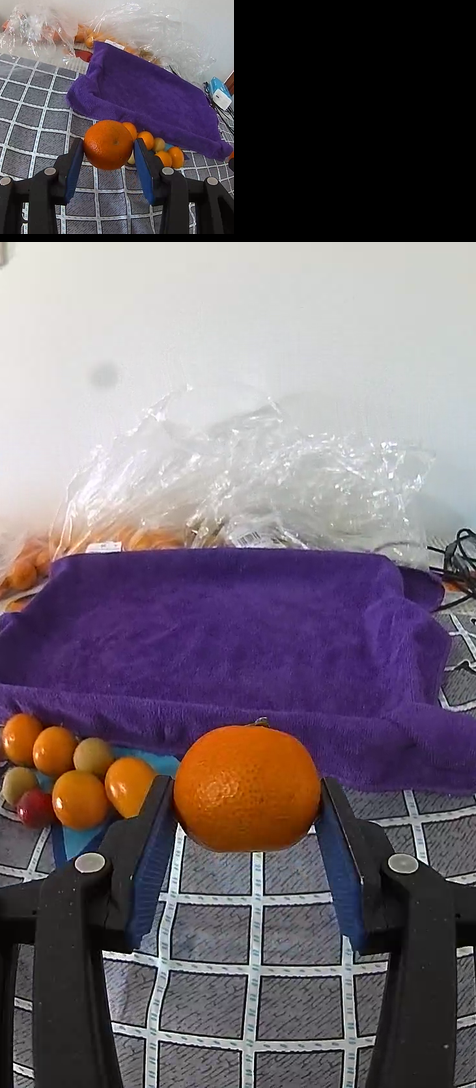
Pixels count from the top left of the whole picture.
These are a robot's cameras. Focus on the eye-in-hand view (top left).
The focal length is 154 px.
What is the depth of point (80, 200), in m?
0.159
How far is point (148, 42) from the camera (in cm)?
44.9
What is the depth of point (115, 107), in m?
0.238
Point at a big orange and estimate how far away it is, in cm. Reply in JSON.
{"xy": [107, 144], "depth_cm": 10.8}
